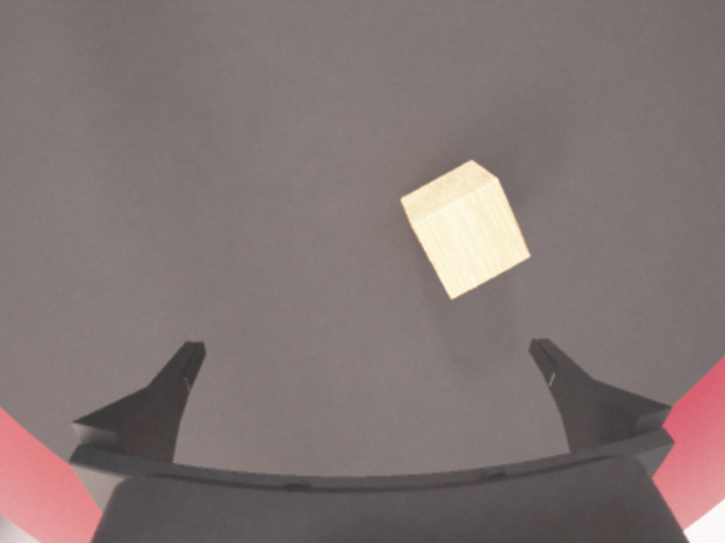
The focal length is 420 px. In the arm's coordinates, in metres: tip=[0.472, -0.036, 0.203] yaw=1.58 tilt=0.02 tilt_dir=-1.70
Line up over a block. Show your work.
Block: pixel (465, 228)
Where the gripper would land: (363, 229)
Gap right in the picture ≈ 0.043 m
Gap up in the picture ≈ 0.016 m
Picture right, in the arm's axes = (cos(yaw), sin(yaw)) = (cos(1.58), sin(1.58)) = (-0.009, 1.000)
Picture up, in the arm's axes = (-sin(yaw), cos(yaw)) = (-1.000, -0.009)
Move = gap right × picture right + gap up × picture up = 0.043 × (-0.009, 1.000) + 0.016 × (-1.000, -0.009) = (-0.016, 0.043) m
New position = tip + move = (0.472, -0.036) + (-0.016, 0.043) = (0.456, 0.007) m
Distance to move = √((-0.016)² + 0.043²) = 0.046 m
Lined up before moving (within 0.02 m)? 0.046 ≥ 0.02, so no
